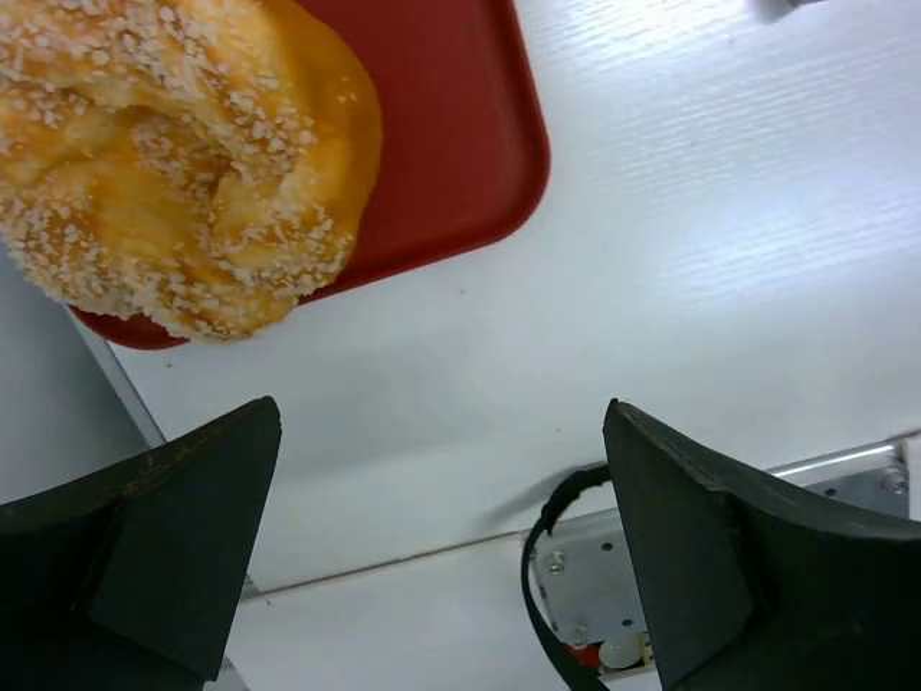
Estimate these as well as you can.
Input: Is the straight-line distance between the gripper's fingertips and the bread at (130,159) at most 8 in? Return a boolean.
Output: true
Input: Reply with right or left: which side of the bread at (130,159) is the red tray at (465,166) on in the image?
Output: right
